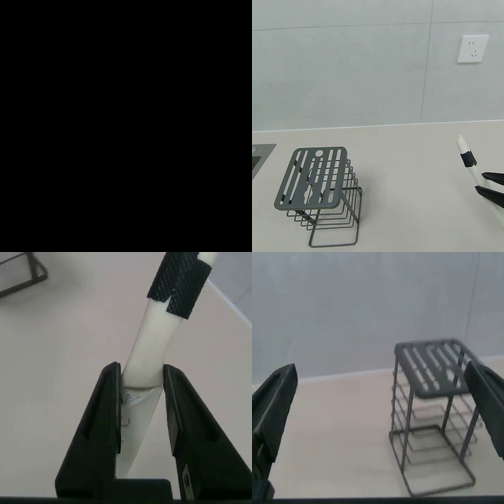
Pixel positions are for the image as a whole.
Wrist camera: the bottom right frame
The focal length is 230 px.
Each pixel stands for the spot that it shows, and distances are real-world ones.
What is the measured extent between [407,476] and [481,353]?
23.71 inches

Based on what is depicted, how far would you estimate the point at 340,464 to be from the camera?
435 millimetres

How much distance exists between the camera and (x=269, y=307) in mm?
615

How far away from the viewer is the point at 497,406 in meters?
0.10

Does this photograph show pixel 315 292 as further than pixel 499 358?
No

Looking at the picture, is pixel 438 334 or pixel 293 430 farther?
pixel 438 334

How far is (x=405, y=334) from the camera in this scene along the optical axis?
0.75m

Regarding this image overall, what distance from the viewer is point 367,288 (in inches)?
25.76

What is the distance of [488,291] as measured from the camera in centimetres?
74.1

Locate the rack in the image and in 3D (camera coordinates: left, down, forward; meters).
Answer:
[432,367], at (-0.077, -0.015, 0.328)

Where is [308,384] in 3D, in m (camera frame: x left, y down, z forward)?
(0.223, 0.021, 0.714)

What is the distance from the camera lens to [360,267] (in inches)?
24.62

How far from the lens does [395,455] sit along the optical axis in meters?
0.45

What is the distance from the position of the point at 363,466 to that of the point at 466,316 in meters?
0.59

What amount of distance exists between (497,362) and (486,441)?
428mm

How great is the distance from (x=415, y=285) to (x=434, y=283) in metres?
0.06

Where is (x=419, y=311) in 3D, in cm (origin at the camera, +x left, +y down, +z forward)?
(-12.9, -20.8, 72.3)
